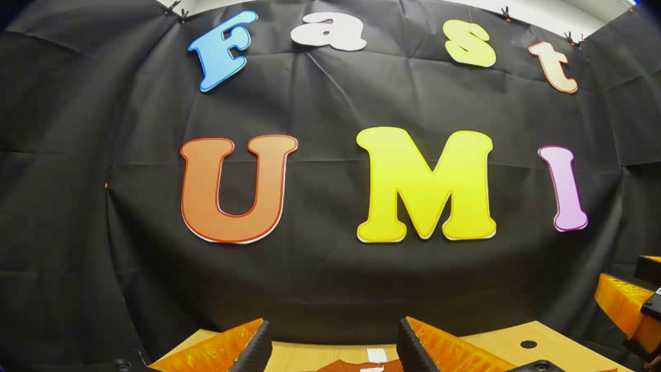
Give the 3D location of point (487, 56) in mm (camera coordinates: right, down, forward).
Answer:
(495, -495, 653)

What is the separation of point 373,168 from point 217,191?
38.8cm

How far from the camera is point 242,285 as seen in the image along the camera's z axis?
588mm

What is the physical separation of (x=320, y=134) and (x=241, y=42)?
481mm

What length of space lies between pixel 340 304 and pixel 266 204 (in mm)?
322

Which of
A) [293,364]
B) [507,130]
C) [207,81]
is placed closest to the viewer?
[293,364]

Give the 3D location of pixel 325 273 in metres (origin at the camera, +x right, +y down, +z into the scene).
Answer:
(-0.012, 0.227, 0.577)

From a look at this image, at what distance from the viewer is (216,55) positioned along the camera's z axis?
712mm

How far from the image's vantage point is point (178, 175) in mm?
638

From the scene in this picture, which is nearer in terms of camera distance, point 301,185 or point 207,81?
point 301,185

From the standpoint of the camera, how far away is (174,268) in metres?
0.609

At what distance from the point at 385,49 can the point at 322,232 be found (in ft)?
1.987

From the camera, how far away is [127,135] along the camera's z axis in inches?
25.81

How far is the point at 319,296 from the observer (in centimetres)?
57.5

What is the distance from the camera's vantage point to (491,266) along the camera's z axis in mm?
548

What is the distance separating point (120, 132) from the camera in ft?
2.162

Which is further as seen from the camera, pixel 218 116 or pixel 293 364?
pixel 218 116

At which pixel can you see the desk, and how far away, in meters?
(543, 340), 0.443 meters
